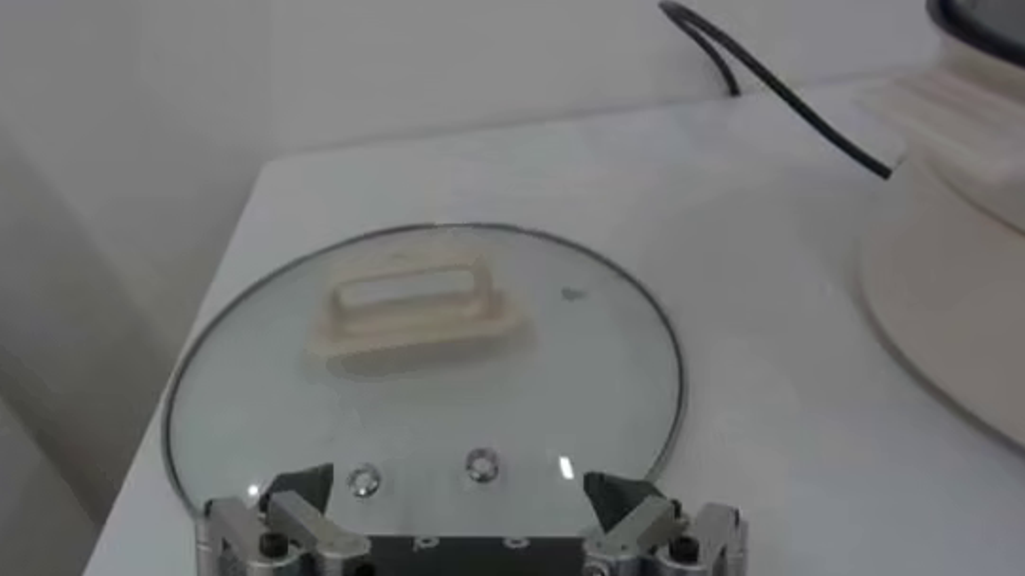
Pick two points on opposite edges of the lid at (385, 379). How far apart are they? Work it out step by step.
Actual span ≈ 28.0 cm
Endpoints: (173, 379), (683, 379)
Span in the image = 683 - 173 = 510 px
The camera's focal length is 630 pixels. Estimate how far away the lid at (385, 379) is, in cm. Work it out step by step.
Distance from the camera = focal length × actual span / span in the image = 630 × 28.0 / 510 = 34.6 cm
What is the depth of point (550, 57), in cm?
56.1
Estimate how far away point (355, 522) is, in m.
0.279
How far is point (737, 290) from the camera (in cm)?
37.0
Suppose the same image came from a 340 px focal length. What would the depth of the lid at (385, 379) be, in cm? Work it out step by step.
Distance from the camera = focal length × actual span / span in the image = 340 × 28.0 / 510 = 18.7 cm
